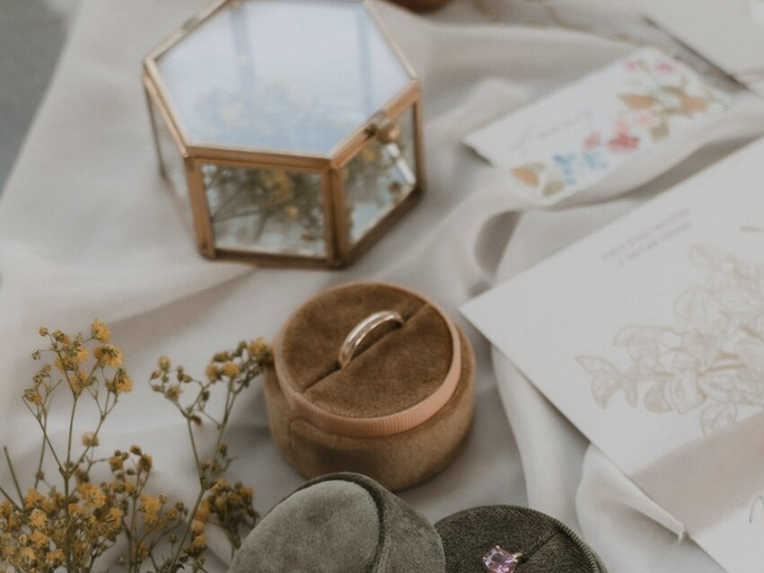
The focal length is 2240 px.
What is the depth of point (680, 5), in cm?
72.9
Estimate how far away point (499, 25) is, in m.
0.72
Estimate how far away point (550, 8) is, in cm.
72.5
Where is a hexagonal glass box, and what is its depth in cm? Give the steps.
Pixel: (285, 126)
Edge pixels: (184, 26), (388, 226)
Size in the image = √((388 - 184)² + (226 - 26)²) = 286 px
Real size ≈ 8.2 cm
Depth = focal length × real size / size in the image = 2240 × 8.2 / 286 = 64.2 cm
